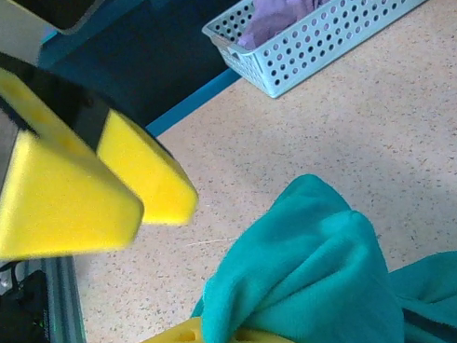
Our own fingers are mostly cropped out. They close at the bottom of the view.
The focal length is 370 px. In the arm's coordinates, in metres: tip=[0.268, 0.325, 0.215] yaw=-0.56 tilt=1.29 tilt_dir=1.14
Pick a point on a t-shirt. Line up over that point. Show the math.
T-shirt: at (313, 273)
Spot straight below the gripper: below the image
Offset right in the image ≈ 0.028 m
Offset up in the image ≈ 0.009 m
Image right, in the arm's axes = (cos(yaw), sin(yaw)) = (cos(-0.56), sin(-0.56)) = (0.847, -0.531)
Image up, in the arm's axes = (-sin(yaw), cos(yaw)) = (0.531, 0.847)
Move = offset right × image right + offset up × image up = 0.028 × (0.847, -0.531) + 0.009 × (0.531, 0.847) = (0.028, -0.007) m
Target = tip + move = (0.268, 0.325) + (0.028, -0.007) = (0.296, 0.318) m
Length of the move = √(0.028² + (-0.007)²) = 0.029 m
Already lined up (within 0.02 m)? 0.029 ≥ 0.02, so no
